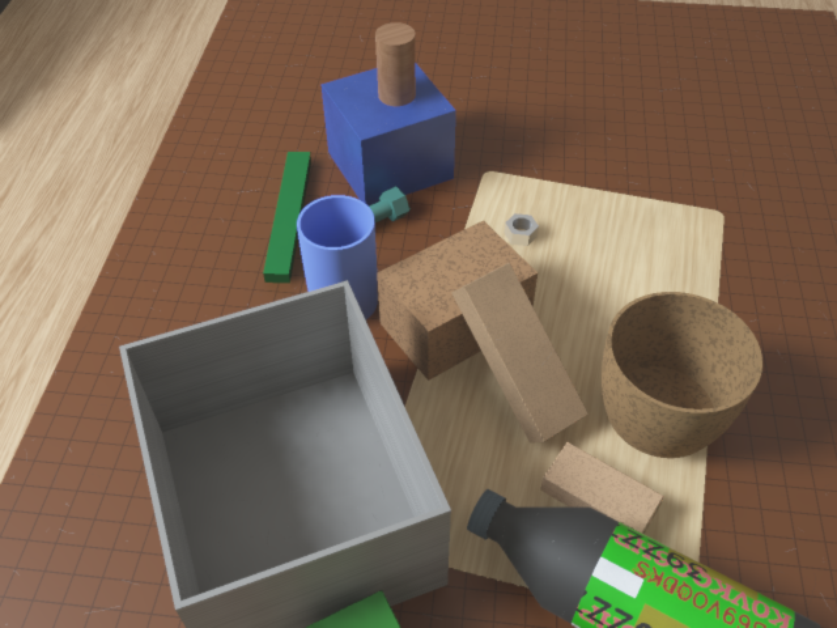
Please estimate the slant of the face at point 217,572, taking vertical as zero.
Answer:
About 90°
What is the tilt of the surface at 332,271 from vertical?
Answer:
About 0°
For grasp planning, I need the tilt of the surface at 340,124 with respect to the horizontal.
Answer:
About 89°
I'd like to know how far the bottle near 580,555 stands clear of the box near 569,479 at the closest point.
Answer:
About 1.5 centimeters
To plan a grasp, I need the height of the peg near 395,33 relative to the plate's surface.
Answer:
About 6.2 centimeters
